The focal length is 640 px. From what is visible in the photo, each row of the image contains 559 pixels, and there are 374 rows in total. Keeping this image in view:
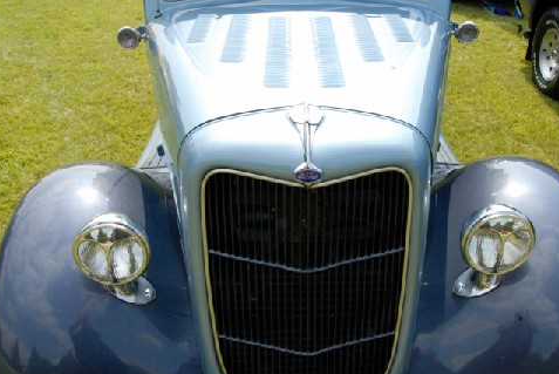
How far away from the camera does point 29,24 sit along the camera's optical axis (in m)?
10.3

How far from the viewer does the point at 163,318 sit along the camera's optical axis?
240 centimetres

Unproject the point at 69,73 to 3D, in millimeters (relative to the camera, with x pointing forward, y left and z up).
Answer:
(7800, 2534, 1376)

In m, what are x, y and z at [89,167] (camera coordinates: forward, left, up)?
(2.75, 0.81, 0.09)

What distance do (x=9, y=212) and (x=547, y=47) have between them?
5.66 m

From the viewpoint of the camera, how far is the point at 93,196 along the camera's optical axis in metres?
2.57

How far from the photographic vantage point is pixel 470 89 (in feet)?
23.1

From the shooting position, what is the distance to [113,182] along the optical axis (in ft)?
8.77

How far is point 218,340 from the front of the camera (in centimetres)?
236

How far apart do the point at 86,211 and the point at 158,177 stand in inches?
30.0

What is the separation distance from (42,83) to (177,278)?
18.6ft

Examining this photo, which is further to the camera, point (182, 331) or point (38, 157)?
point (38, 157)

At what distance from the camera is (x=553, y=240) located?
245 cm

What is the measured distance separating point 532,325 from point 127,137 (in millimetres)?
4332

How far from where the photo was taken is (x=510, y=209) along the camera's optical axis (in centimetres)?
223

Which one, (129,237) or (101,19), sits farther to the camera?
(101,19)

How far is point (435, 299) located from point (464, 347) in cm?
20

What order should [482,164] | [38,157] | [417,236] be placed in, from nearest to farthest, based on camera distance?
[417,236] → [482,164] → [38,157]

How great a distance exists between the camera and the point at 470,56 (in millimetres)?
8197

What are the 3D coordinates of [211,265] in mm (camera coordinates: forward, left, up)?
(2251, 236, -274)

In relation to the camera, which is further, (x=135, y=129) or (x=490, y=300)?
(x=135, y=129)

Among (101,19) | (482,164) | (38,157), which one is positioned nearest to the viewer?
(482,164)

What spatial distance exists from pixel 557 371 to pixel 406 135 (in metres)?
1.03
